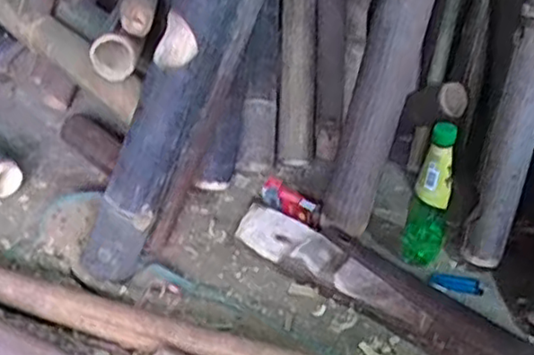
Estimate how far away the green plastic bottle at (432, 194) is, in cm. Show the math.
Opposite edges: (448, 121), (415, 266)
True span: about 20.5 cm
Apparent span = sqrt((448 - 415)^2 + (266 - 121)^2) = 149 px
Focal length: about 680 px
Depth = focal length * true span / apparent span = 680 * 20.5 / 149 = 93.6 cm
